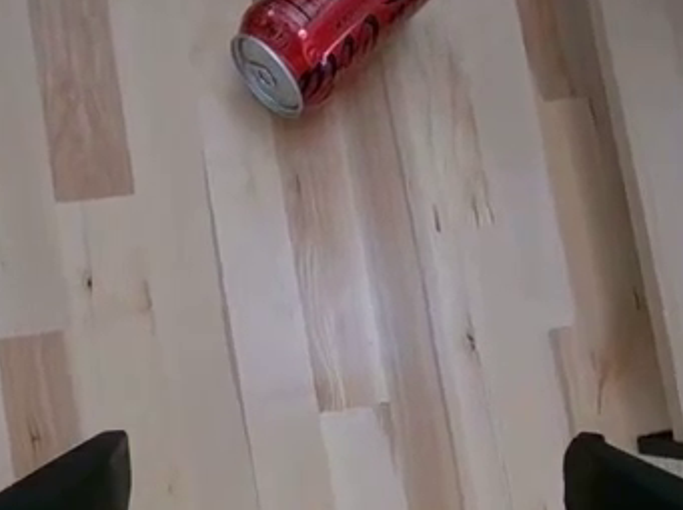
how far ahead of the gripper tips is the can located at (x=313, y=31) along its axis
Tell me briefly. -> Looks like 28.2 centimetres.
